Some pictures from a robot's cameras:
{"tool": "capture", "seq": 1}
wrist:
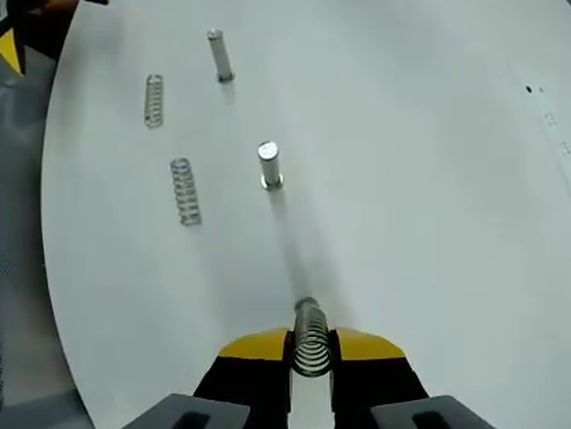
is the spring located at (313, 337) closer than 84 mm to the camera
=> no
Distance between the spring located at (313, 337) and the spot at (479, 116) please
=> 270 mm
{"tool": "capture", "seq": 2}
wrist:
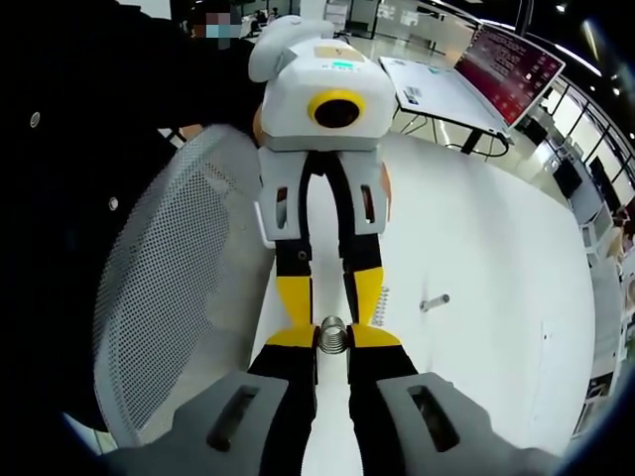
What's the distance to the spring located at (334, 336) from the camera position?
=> 102 mm
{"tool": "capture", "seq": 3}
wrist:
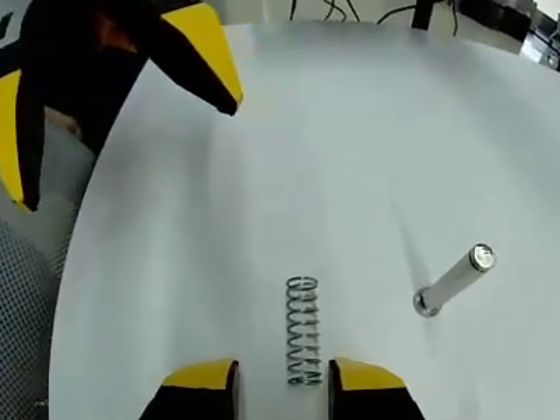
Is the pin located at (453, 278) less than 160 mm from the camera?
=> yes
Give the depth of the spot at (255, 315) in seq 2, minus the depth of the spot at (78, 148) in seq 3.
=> 77 mm
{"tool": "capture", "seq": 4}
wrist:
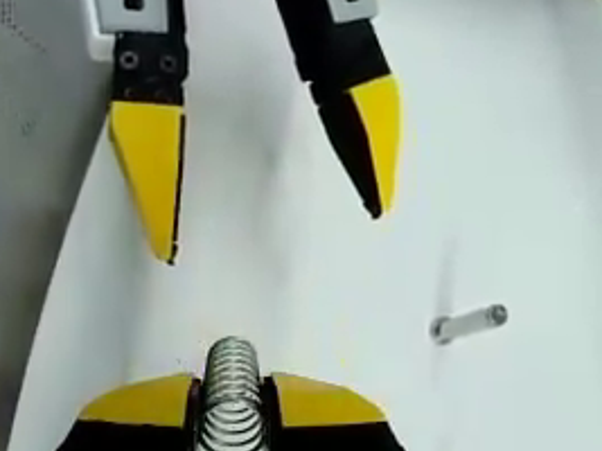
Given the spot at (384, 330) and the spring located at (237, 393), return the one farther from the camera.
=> the spot at (384, 330)
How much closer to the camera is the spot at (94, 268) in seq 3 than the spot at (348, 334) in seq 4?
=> 105 mm
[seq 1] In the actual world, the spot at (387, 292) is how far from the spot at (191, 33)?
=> 314 mm
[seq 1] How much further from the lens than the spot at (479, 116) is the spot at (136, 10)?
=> 36 mm
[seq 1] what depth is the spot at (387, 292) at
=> 202 mm
